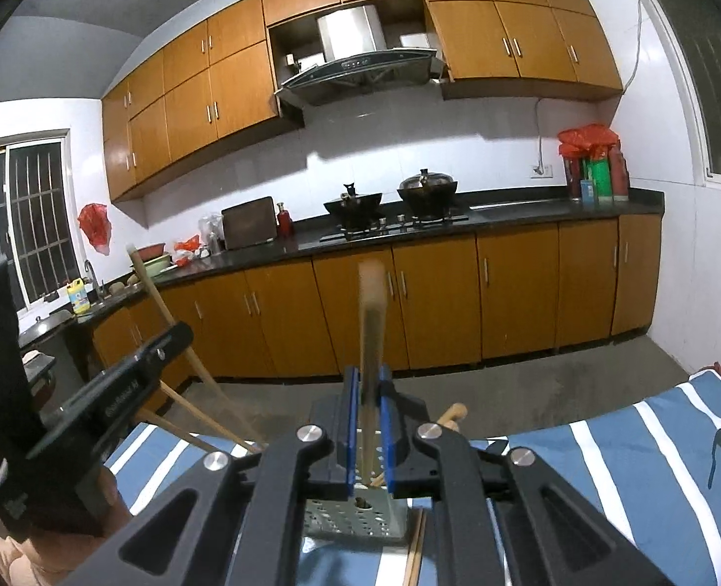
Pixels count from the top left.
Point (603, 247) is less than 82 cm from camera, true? No
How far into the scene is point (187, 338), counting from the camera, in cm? Looks like 18.1 cm.
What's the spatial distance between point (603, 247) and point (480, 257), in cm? The distance is about 67.5 cm.
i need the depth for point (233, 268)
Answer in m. Roughly 1.491 m from the viewpoint.
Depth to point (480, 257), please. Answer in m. Close to 1.267 m.
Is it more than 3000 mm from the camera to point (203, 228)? No
